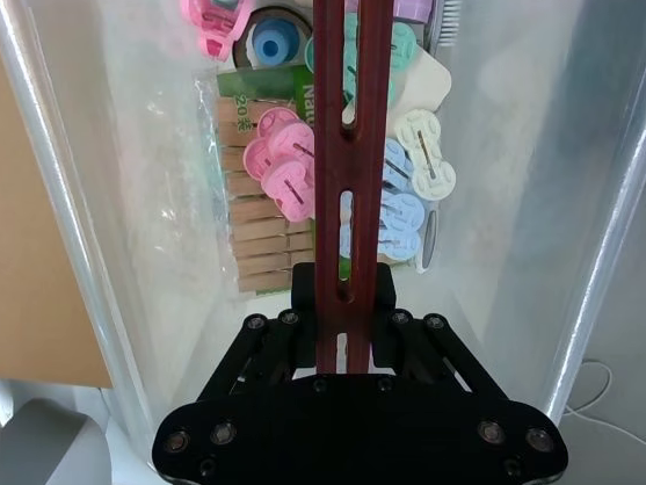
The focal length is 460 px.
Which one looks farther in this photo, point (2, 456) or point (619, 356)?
point (619, 356)

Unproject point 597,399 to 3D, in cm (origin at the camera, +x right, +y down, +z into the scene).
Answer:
(68.3, 39.0, 115.1)

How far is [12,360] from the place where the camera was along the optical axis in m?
0.50

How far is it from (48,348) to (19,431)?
0.14 meters

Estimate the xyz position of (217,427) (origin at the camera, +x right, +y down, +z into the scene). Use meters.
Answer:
(-0.026, 0.045, 0.112)

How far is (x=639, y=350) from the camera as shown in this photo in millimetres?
1071

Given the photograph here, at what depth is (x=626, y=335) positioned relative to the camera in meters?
1.05

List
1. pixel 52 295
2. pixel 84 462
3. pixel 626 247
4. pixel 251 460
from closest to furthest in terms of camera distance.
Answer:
pixel 251 460
pixel 52 295
pixel 84 462
pixel 626 247

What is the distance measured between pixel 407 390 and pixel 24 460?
58.0cm

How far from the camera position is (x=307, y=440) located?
0.11 meters

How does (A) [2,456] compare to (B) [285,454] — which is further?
(A) [2,456]

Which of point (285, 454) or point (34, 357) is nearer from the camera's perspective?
point (285, 454)

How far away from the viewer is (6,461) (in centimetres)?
51.4

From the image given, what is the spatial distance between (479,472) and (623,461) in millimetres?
1483

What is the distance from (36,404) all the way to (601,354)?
1.14m

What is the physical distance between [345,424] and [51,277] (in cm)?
42.9

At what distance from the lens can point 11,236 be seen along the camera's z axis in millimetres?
421

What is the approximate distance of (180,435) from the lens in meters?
0.11

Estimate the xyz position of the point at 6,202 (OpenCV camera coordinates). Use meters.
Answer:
(-0.290, -0.037, 0.404)

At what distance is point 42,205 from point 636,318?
1.16 metres

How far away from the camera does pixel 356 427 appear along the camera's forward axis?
0.367 ft

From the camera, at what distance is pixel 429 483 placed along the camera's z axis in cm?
10.0

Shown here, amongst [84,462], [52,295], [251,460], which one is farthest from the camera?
[84,462]
